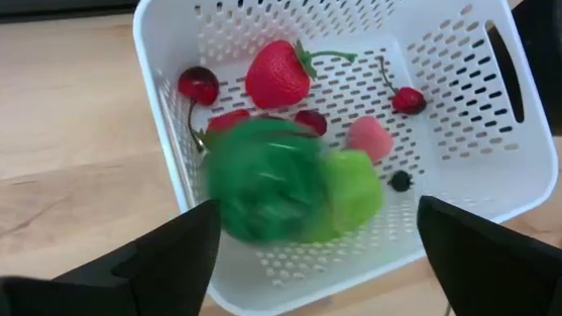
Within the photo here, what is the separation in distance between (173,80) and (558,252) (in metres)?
0.186

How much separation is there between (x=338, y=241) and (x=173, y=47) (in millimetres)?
142

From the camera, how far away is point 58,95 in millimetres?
207

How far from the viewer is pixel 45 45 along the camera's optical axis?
208mm

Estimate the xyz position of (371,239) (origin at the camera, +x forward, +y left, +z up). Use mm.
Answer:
(183, -51, -46)

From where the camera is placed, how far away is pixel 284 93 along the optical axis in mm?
206

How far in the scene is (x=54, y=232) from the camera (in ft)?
0.653

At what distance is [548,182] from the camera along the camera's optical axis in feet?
0.559

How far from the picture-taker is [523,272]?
0.064 metres

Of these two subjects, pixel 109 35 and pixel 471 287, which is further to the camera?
pixel 109 35

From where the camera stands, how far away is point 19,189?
19.7 cm

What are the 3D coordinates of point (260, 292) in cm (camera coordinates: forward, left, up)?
(15.1, 0.9, -6.2)

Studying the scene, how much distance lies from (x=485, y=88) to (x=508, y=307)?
0.170 metres

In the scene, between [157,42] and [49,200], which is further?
[49,200]

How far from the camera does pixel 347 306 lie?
0.232m

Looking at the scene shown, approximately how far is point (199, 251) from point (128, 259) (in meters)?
0.024

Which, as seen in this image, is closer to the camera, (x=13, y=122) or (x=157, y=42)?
(x=157, y=42)
